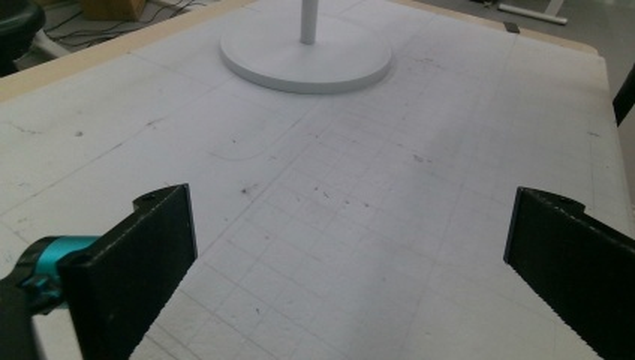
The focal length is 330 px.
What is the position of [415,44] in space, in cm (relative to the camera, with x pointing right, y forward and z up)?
(13.6, 45.2, 18.9)

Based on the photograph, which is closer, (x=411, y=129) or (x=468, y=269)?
(x=468, y=269)

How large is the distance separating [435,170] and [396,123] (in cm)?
6.6

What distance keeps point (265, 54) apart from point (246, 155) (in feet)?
0.520

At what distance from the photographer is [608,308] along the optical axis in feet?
0.207

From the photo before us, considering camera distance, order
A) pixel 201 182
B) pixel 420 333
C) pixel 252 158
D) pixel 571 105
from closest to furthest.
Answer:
1. pixel 420 333
2. pixel 201 182
3. pixel 252 158
4. pixel 571 105

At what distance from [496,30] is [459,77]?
209 mm

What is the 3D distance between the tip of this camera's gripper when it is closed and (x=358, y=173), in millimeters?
152

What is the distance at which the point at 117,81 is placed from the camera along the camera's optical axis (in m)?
0.328

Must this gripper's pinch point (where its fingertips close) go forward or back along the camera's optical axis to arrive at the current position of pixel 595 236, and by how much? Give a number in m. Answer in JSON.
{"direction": "back", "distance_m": 0.047}

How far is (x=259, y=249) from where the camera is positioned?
0.678ft

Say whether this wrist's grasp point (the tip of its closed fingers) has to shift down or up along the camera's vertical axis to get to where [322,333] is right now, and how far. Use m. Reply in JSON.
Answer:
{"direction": "down", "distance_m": 0.075}

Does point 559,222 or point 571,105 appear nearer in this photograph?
point 559,222

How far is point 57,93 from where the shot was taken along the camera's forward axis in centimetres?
30.6

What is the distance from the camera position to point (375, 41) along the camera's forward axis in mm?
418

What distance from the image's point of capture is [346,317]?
181mm

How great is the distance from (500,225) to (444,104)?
0.159 m

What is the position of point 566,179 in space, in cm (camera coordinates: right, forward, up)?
(21.5, 27.8, 0.1)

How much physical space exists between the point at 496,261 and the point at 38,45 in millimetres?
2005

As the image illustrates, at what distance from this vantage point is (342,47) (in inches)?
15.66

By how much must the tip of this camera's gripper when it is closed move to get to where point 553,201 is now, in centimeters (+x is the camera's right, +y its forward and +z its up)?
(4.7, -3.6, 0.2)

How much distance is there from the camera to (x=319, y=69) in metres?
0.352

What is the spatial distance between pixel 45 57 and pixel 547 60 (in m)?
1.945

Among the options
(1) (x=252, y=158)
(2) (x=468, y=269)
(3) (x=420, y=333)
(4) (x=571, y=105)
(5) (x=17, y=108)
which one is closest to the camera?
(3) (x=420, y=333)

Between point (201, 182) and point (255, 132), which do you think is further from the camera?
point (255, 132)

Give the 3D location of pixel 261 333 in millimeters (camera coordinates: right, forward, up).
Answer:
(-30, 171, -81)

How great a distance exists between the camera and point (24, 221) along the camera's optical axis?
0.679ft
